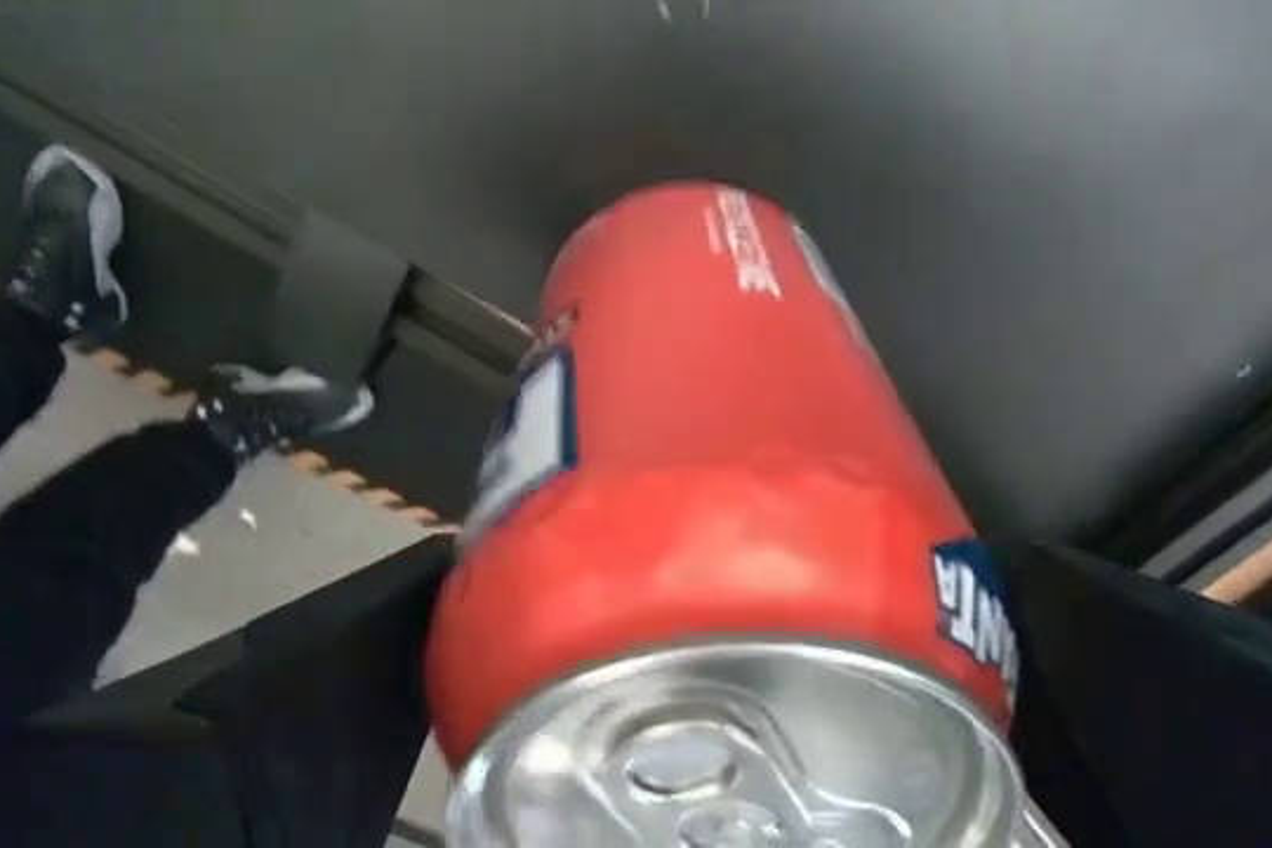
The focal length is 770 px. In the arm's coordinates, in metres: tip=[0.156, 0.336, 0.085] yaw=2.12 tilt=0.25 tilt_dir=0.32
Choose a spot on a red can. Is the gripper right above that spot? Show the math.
Red can: pixel (729, 566)
Spot straight below the gripper: (746, 557)
Offset right in the picture ~ -0.004 m
Offset up in the picture ~ 0.027 m
Picture right, in the arm's axes = (cos(yaw), sin(yaw)) = (cos(2.12), sin(2.12)) = (-0.522, 0.853)
Picture up, in the arm's axes = (-sin(yaw), cos(yaw)) = (-0.853, -0.522)
Move = offset right * picture right + offset up * picture up = -0.004 * (-0.522, 0.853) + 0.027 * (-0.853, -0.522) = (-0.021, -0.018) m
Goal = tip + move = (0.156, 0.336) + (-0.021, -0.018) = (0.135, 0.318) m
Length of the move = sqrt((-0.021)**2 + (-0.018)**2) = 0.028 m
Lined up (within 0.02 m)? 0.028 >= 0.02, so no
